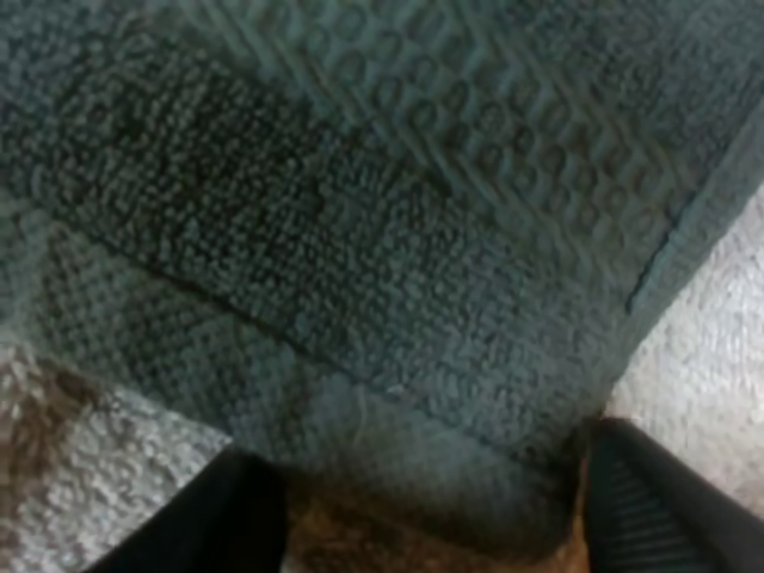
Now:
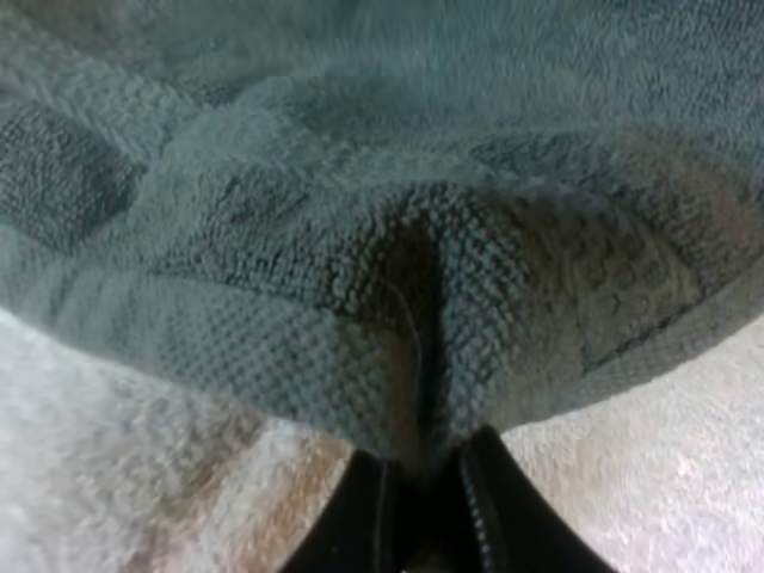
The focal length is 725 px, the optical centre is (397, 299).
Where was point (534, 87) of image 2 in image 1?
out of view
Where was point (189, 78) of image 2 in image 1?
out of view
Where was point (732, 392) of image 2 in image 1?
out of view
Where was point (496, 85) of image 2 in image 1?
out of view
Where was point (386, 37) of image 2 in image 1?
out of view
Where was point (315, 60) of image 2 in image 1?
out of view
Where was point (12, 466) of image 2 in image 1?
out of view
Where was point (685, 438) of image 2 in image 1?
out of view
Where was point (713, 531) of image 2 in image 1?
out of view
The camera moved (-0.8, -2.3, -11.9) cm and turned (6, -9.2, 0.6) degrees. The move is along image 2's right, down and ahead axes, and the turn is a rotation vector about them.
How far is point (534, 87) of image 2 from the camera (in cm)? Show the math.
Same point in image 1: out of view, so can't triangulate
Depth ≈ 19.6 cm
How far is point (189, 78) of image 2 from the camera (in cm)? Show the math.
Same point in image 1: out of view, so can't triangulate
Depth ≈ 19.4 cm
